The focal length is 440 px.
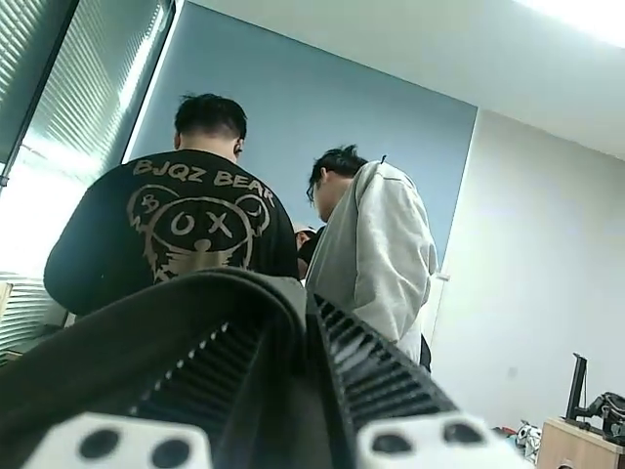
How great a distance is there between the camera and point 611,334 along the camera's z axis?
7.921 ft

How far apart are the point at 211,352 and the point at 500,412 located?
100.53 inches

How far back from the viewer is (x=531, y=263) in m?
2.365

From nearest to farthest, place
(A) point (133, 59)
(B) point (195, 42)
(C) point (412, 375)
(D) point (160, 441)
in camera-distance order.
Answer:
(D) point (160, 441) < (C) point (412, 375) < (A) point (133, 59) < (B) point (195, 42)

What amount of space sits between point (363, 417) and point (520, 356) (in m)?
2.550

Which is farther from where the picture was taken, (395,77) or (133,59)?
(395,77)

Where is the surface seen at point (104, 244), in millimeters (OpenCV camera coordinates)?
(-445, 20, 903)

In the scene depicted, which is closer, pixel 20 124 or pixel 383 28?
pixel 20 124

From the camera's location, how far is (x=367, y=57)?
2.095 m

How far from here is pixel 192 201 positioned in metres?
0.902

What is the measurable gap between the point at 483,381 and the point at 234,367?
2.469 meters

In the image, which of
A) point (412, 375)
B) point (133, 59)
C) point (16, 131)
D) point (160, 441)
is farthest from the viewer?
point (133, 59)

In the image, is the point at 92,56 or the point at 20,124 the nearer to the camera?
the point at 20,124

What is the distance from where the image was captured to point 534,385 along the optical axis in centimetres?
233.2

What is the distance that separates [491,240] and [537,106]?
0.700 metres

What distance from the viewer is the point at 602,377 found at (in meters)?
2.390

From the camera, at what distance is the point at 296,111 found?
6.952 ft

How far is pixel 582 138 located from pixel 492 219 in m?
0.640

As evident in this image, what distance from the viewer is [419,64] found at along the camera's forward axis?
206.1 centimetres

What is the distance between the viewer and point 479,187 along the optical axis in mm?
2331

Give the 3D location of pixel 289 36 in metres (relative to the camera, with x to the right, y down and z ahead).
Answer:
(-0.154, -0.934, 2.083)

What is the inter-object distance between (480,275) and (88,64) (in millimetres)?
1972

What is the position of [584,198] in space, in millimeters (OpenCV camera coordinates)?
(1436, -198, 2423)
